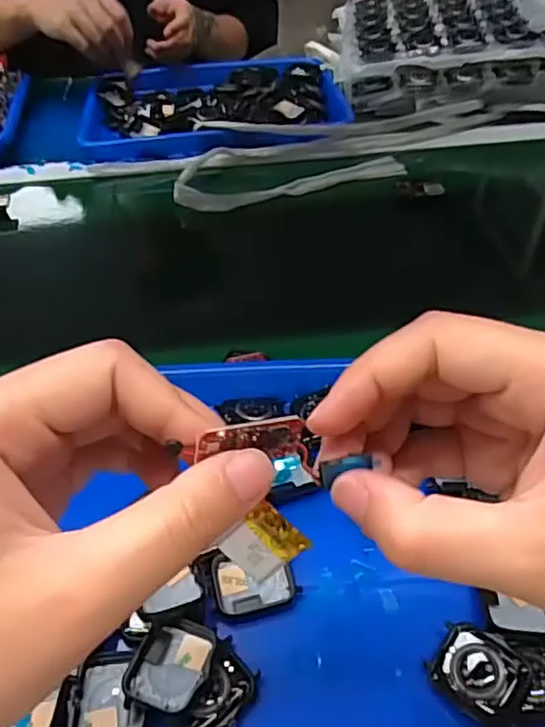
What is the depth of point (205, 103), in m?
0.76
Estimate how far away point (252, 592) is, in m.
0.33
